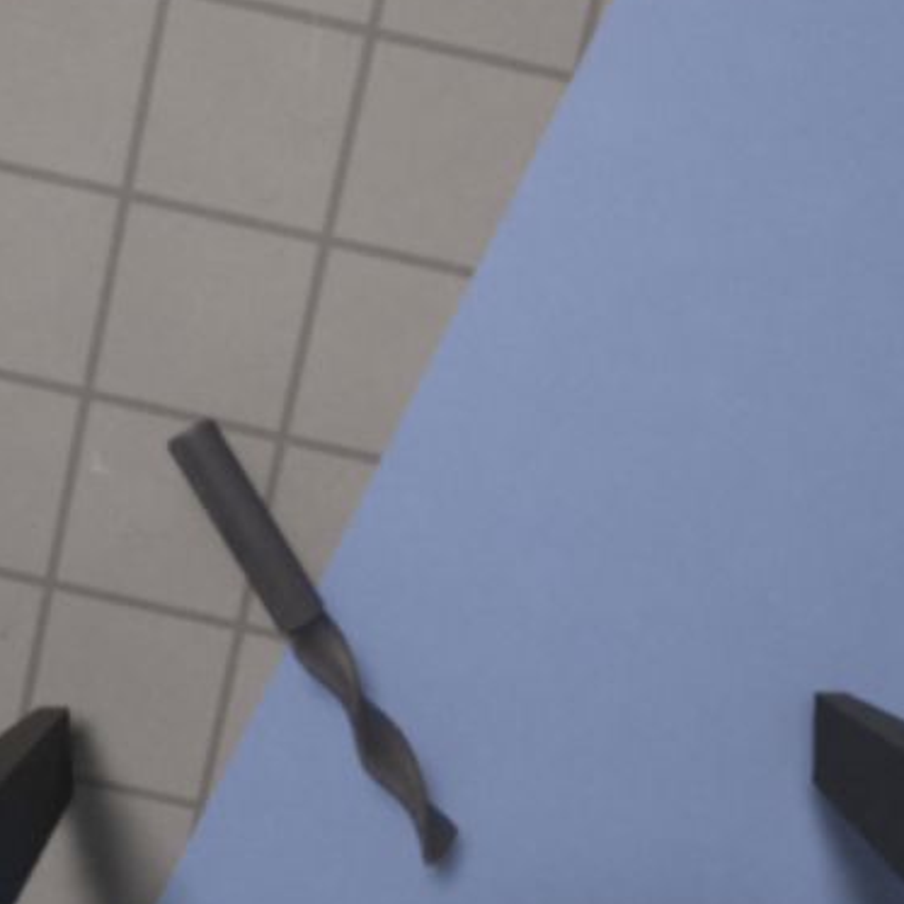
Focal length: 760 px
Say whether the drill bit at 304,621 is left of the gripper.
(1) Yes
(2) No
1
